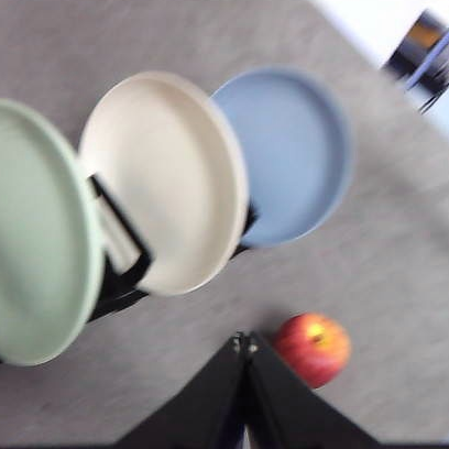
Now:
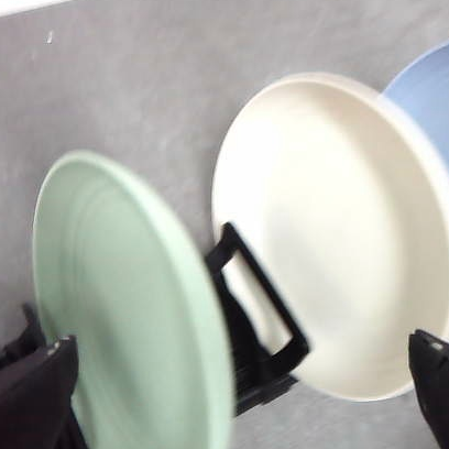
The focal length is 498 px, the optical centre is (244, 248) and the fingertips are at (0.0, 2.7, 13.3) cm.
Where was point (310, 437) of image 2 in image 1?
[151, 334]
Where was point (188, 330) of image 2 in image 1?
[75, 211]
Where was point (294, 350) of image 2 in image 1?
[142, 261]
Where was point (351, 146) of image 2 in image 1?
[181, 124]
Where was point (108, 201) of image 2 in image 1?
[11, 138]
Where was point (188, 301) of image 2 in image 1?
[77, 188]
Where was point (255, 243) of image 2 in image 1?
[114, 192]
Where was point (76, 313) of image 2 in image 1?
out of view
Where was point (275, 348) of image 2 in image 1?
[126, 268]
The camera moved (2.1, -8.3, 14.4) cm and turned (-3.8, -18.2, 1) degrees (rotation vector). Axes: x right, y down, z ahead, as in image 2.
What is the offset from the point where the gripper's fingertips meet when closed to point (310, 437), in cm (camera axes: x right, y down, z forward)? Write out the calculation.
In image 1: (151, 334)
Lens distortion: small
Without the rotation = (151, 334) rotated by (3.8, 18.2, -1) degrees = (312, 300)
Shift in y = 300 − 437 = -137 px
Pixels from centre = 300 − 248 = 52 px
Depth = (focal length × move down − pixels from centre × move ahead) / shift = (498 × (-8.3) − 52 × 14.4) / (-137) = (-4133.4 − 748.8) / (-137) = -4882.2 / (-137) = 35.6 cm
Right of the camera = (x − centre x) × depth / focal length = (310 − 244) × 35.6 / 498 = 4.7 cm
Down from the camera = (y − centre y) × depth / focal length = (437 − 248) × 35.6 / 498 = 13.5 cm
Offset = (right, down, depth) − fingertips = (4.7, 13.5, 35.6) − (0.0, 2.7, 13.3) = (4.7, 10.8, 22.3) cm
Would closing now pinch that exact spot? no
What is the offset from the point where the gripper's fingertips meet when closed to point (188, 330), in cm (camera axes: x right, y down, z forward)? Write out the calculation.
In image 1: (75, 211)
Lens distortion: small
Without the rotation = (75, 211) rotated by (3.8, 18.2, -1) degrees = (238, 182)
Shift in y = 182 − 330 = -148 px
Pixels from centre = 182 − 248 = -66 px
Depth = (focal length × move down − pixels from centre × move ahead) / shift = (498 × (-8.3) − (-66) × 14.4) / (-148) = (-4133.4 − (-950.4)) / (-148) = -3183 / (-148) = 21.5 cm
Right of the camera = (x − centre x) × depth / focal length = (188 − 244) × 21.5 / 498 = -2.4 cm
Down from the camera = (y − centre y) × depth / focal length = (330 − 248) × 21.5 / 498 = 3.5 cm
Offset = (right, down, depth) − fingertips = (-2.4, 3.5, 21.5) − (0.0, 2.7, 13.3) = (-2.4, 0.8, 8.2) cm
Would closing now pinch that exact spot? no
